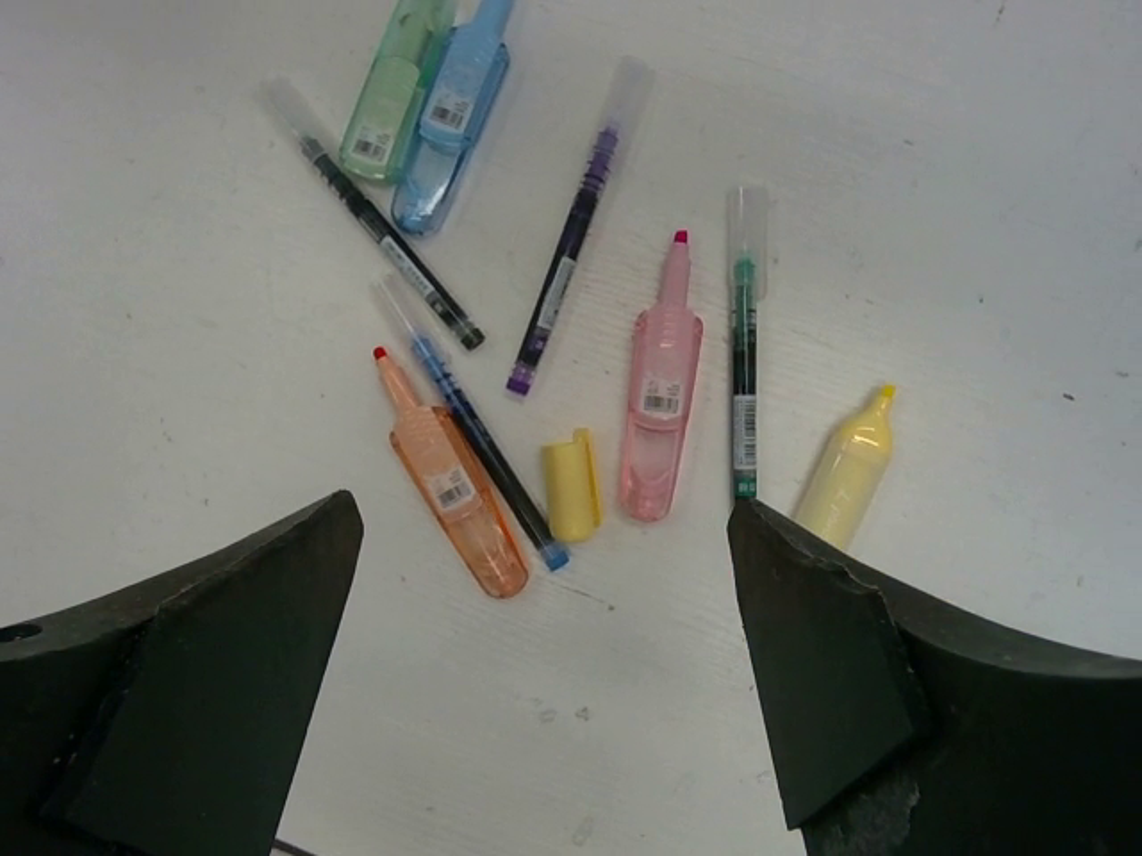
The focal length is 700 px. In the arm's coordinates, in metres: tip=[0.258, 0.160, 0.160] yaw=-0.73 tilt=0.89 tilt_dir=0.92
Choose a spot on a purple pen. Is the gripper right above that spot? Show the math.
Purple pen: at (575, 250)
Going straight down, the gripper lands at: (589, 481)
Gap right in the picture: about -0.005 m
Gap up in the picture: about 0.093 m
Picture right, in the arm's axes = (cos(yaw), sin(yaw)) = (cos(-0.73), sin(-0.73)) = (0.745, -0.667)
Picture up, in the arm's axes = (-sin(yaw), cos(yaw)) = (0.667, 0.745)
Move = gap right * picture right + gap up * picture up = -0.005 * (0.745, -0.667) + 0.093 * (0.667, 0.745) = (0.058, 0.073) m
Target = tip + move = (0.258, 0.160) + (0.058, 0.073) = (0.316, 0.233) m
Distance to move = sqrt(0.058^2 + 0.073^2) = 0.093 m
Lined up (within 0.02 m)? 0.093 >= 0.02, so no
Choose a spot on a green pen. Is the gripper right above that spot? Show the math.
Green pen: at (743, 355)
Going straight down, the gripper lands at: (589, 481)
Gap right in the picture: about 0.061 m
Gap up in the picture: about 0.050 m
Picture right, in the arm's axes = (cos(yaw), sin(yaw)) = (cos(-0.73), sin(-0.73)) = (0.745, -0.667)
Picture up, in the arm's axes = (-sin(yaw), cos(yaw)) = (0.667, 0.745)
Move = gap right * picture right + gap up * picture up = 0.061 * (0.745, -0.667) + 0.050 * (0.667, 0.745) = (0.079, -0.003) m
Target = tip + move = (0.258, 0.160) + (0.079, -0.003) = (0.337, 0.157) m
Distance to move = sqrt(0.079^2 + (-0.003)^2) = 0.079 m
Lined up (within 0.02 m)? 0.079 >= 0.02, so no
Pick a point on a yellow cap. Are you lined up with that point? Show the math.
Yellow cap: at (573, 484)
Going straight down, the gripper lands at: (589, 481)
Gap right in the picture: about -0.006 m
Gap up in the picture: about -0.001 m
Picture right, in the arm's axes = (cos(yaw), sin(yaw)) = (cos(-0.73), sin(-0.73)) = (0.745, -0.667)
Picture up, in the arm's axes = (-sin(yaw), cos(yaw)) = (0.667, 0.745)
Move = gap right * picture right + gap up * picture up = -0.006 * (0.745, -0.667) + (-0.001) * (0.667, 0.745) = (-0.005, 0.003) m
Target = tip + move = (0.258, 0.160) + (-0.005, 0.003) = (0.253, 0.163) m
Distance to move = sqrt((-0.005)^2 + 0.003^2) = 0.006 m
Lined up (within 0.02 m)? 0.006 < 0.02, so yes
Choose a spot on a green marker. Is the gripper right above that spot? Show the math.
Green marker: at (393, 90)
Going straight down, the gripper lands at: (589, 481)
Gap right in the picture: about -0.080 m
Gap up in the picture: about 0.158 m
Picture right, in the arm's axes = (cos(yaw), sin(yaw)) = (cos(-0.73), sin(-0.73)) = (0.745, -0.667)
Picture up, in the arm's axes = (-sin(yaw), cos(yaw)) = (0.667, 0.745)
Move = gap right * picture right + gap up * picture up = -0.080 * (0.745, -0.667) + 0.158 * (0.667, 0.745) = (0.046, 0.171) m
Target = tip + move = (0.258, 0.160) + (0.046, 0.171) = (0.304, 0.331) m
Distance to move = sqrt(0.046^2 + 0.171^2) = 0.177 m
Lined up (within 0.02 m)? 0.177 >= 0.02, so no
